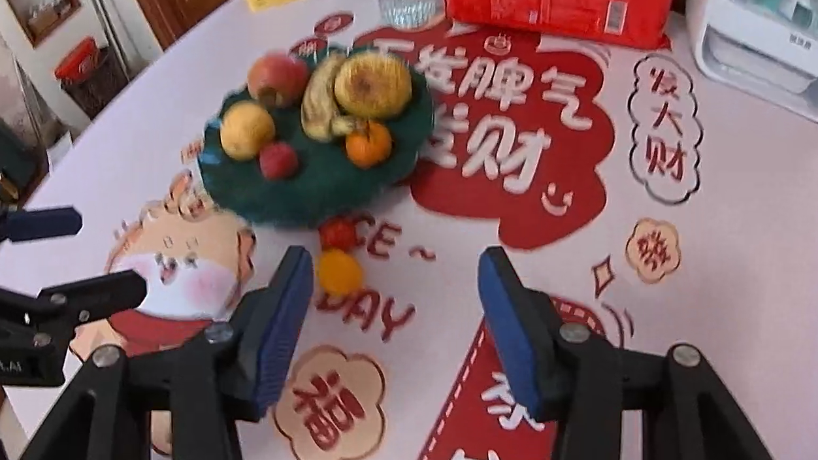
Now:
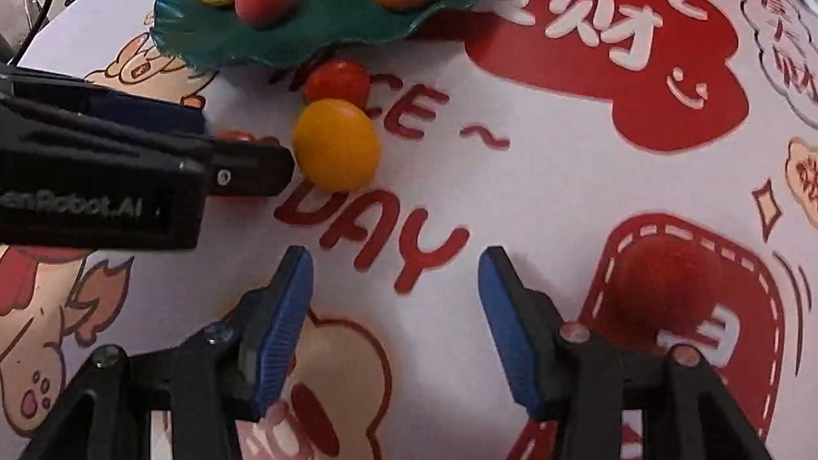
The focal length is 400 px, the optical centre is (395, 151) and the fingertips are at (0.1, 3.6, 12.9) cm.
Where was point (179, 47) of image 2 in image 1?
[225, 201]
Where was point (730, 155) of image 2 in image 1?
[579, 243]
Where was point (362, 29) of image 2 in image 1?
[346, 186]
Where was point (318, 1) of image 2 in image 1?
[313, 157]
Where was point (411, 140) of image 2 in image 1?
[382, 260]
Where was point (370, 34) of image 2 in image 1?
[351, 191]
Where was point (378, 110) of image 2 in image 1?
[363, 242]
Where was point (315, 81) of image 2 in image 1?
[325, 233]
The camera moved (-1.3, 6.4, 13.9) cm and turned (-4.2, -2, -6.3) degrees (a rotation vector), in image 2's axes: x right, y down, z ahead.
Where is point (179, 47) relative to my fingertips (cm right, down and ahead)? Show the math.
Match in image 1: (225, 201)
Lens distortion: too large to triangulate
Depth by eye: about 19.6 cm
Right of the camera: about -12.1 cm
Down from the camera: about -5.8 cm
Offset = (right, down, depth) - fingertips = (-12.1, -5.8, 19.6) - (0.1, 3.6, 12.9) = (-12.2, -9.4, 6.7) cm
Is that point where the fingertips would close? no
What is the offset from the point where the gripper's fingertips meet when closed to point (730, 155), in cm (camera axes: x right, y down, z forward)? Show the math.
Match in image 1: (579, 243)
Lens distortion: too large to triangulate
Depth by eye: about 13.8 cm
Right of the camera: about 15.7 cm
Down from the camera: about 0.2 cm
Offset = (right, down, depth) - fingertips = (15.7, 0.2, 13.8) - (0.1, 3.6, 12.9) = (15.6, -3.4, 0.9) cm
Is that point where the fingertips would close? no
